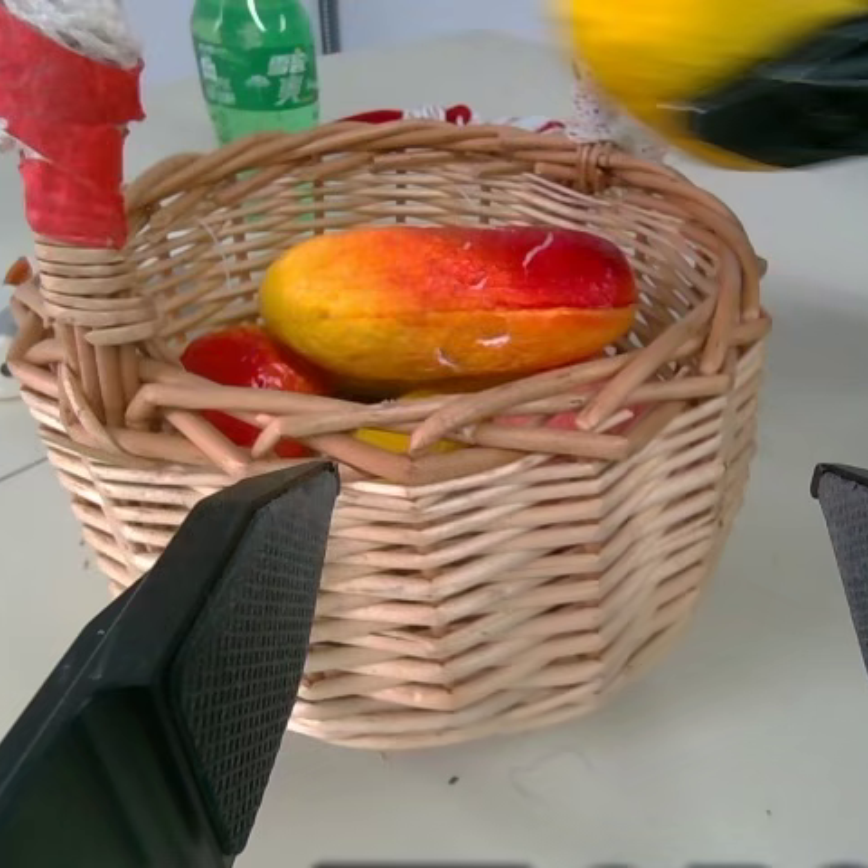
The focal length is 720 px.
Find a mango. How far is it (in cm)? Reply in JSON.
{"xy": [449, 297], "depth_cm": 20.3}
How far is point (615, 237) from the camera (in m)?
0.256
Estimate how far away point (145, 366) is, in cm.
13.0
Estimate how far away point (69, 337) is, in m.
0.127
